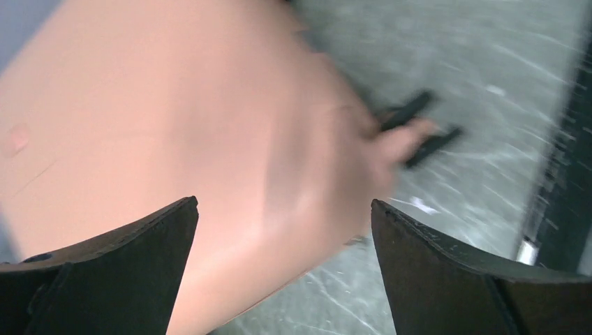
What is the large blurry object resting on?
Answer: A grey surface
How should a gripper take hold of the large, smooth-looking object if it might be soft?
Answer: Close on it slowly and gently to avoid squashing or tearing it.
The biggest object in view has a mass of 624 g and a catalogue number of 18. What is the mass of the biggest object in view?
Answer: 624 g
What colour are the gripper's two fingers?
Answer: Black
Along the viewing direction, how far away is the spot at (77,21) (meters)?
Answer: Close to 0.304 meters.
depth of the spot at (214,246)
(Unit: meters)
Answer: Around 0.241 meters.
